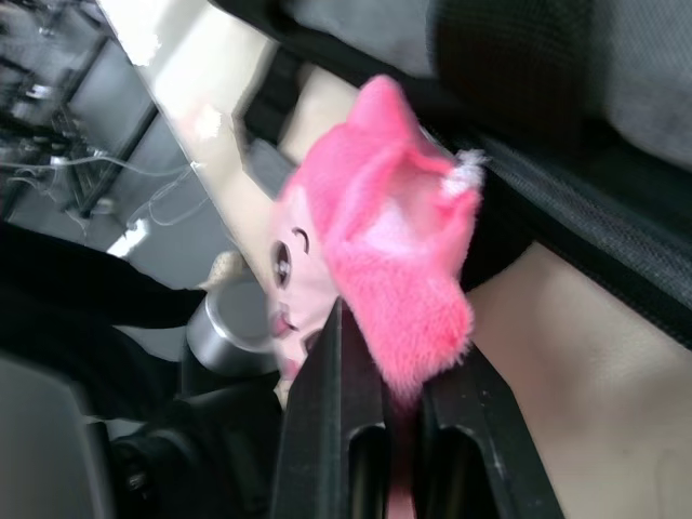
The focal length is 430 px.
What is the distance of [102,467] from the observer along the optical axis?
0.176 metres

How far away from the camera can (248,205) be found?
0.657 feet

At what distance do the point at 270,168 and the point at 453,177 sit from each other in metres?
0.127

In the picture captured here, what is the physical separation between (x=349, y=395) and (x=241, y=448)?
0.212m

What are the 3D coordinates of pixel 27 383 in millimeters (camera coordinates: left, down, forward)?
(143, 57, 189)

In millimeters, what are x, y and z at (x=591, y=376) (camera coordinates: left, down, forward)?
(-60, 29, 102)

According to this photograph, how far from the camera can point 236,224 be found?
20.3cm

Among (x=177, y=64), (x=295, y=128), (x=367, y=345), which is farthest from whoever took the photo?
(x=177, y=64)

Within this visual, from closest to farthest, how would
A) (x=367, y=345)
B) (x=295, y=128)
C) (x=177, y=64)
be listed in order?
(x=367, y=345) → (x=295, y=128) → (x=177, y=64)

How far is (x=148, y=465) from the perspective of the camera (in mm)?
202

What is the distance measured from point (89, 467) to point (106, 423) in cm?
2.5

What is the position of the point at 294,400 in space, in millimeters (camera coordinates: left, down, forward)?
(7, 21, 61)

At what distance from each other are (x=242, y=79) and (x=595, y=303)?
19.5 centimetres

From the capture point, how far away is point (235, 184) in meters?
0.209

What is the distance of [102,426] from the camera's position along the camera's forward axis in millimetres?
191

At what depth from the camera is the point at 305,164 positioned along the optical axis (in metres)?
0.103

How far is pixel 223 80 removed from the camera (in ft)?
0.767

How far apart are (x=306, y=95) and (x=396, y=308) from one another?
158 mm

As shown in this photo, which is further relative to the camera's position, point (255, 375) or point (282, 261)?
point (255, 375)

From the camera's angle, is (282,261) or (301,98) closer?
(282,261)

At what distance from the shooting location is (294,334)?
0.114 m

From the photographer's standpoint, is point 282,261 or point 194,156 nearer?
point 282,261

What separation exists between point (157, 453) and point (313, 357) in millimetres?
188
